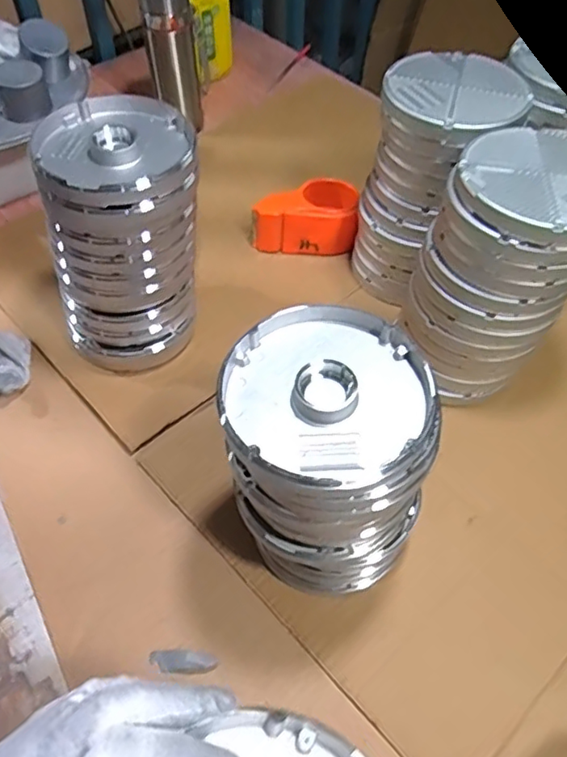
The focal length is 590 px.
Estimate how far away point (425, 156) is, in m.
0.58
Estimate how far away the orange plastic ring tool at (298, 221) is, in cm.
74.9
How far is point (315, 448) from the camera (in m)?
0.39
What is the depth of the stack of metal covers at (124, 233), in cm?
58.8
